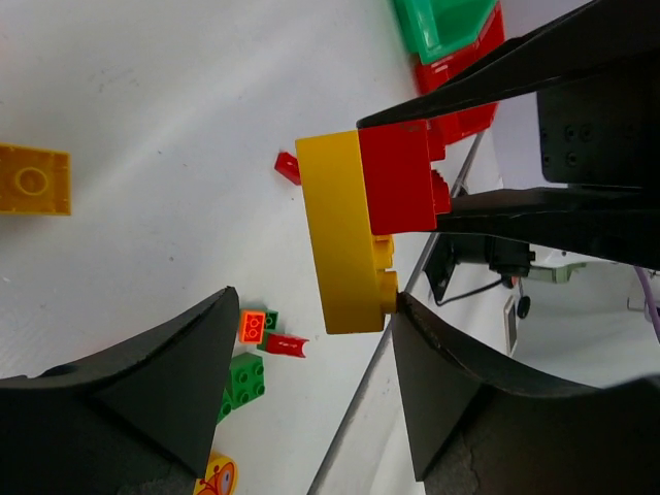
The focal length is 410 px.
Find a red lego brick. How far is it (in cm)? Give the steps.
Location: (399, 186)
Opposite edges: (394, 124), (409, 231)
Apparent size = sqrt((409 - 394)^2 + (231 - 124)^2) = 108 px
Physical size ≈ 3.1 cm
Distance = focal length * physical size / apparent size = 410 * 3.1 / 108 = 11.8 cm
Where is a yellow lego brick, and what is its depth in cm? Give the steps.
Location: (35, 175)
Opposite edges: (35, 149), (35, 213)
Apparent size = 213 - 149 = 64 px
Physical size ≈ 3.1 cm
Distance = focal length * physical size / apparent size = 410 * 3.1 / 64 = 19.9 cm
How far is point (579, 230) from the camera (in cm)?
11.9
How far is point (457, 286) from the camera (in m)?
0.72
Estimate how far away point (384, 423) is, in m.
0.52
